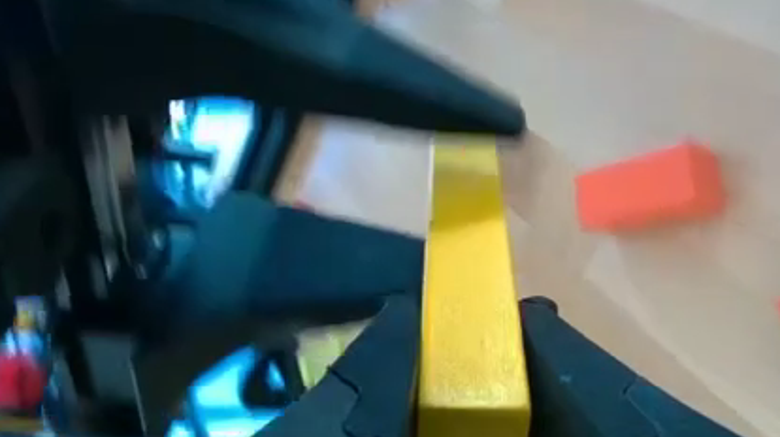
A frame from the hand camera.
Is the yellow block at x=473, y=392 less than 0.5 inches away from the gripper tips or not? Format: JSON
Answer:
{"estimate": false}
